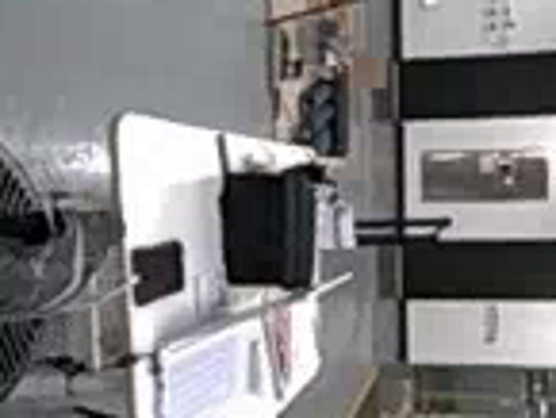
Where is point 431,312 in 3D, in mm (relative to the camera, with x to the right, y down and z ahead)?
(1724, 1169, 9199)

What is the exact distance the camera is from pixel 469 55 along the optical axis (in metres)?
8.916

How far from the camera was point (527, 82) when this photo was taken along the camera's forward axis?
28.923 feet

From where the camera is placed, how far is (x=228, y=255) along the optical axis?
4.874 feet

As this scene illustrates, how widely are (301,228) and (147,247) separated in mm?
389

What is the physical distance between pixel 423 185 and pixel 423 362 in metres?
1.988

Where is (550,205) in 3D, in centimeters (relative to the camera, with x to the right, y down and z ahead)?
(292.1, -3.3, 882.2)

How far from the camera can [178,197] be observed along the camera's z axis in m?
1.310

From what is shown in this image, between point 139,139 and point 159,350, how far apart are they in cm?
29.8

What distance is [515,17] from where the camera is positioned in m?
8.721

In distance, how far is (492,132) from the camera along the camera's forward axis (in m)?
8.930

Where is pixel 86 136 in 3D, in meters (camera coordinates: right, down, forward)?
(-0.572, -0.214, 2.543)

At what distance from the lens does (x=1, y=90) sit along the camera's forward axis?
2.157 metres

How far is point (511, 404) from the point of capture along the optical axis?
9.026m

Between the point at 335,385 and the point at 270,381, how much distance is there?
4.779 meters

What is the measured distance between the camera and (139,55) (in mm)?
2976
